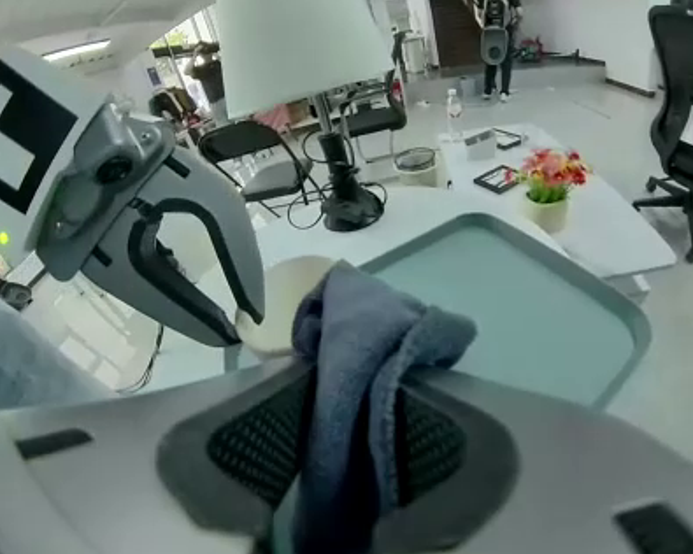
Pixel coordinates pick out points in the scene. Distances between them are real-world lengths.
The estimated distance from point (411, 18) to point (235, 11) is 5426 mm.
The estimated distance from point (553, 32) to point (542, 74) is 1153 mm.
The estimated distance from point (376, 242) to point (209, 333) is 237 mm.
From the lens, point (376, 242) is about 337 mm away.
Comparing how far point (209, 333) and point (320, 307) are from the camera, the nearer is point (320, 307).
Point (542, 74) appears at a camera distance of 2653 mm.
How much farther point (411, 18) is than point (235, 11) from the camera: 3103 mm.
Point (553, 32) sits 2540 mm from the camera.
